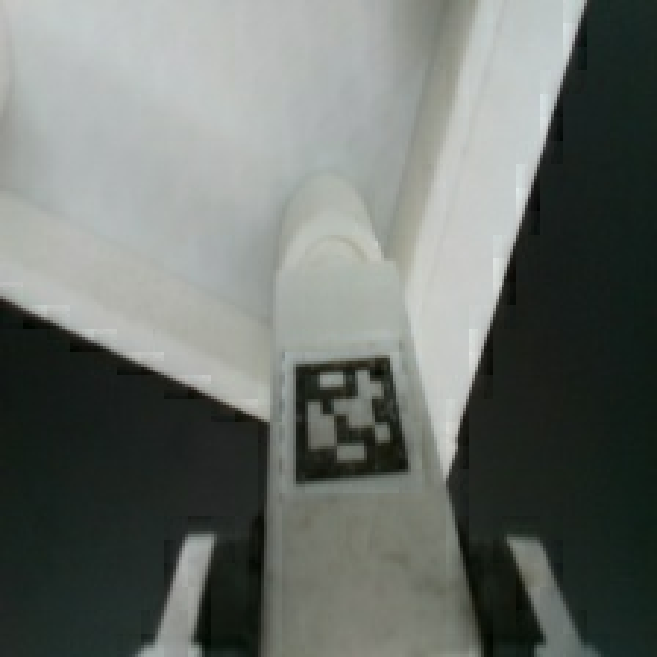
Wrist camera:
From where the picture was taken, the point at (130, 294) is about 13.8 cm away.
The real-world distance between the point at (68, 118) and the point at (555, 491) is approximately 19.5 cm.
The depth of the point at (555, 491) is 19.3 cm.
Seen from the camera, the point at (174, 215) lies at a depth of 15.1 cm.
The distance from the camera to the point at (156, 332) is 13.2 cm.
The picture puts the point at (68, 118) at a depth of 14.1 cm.
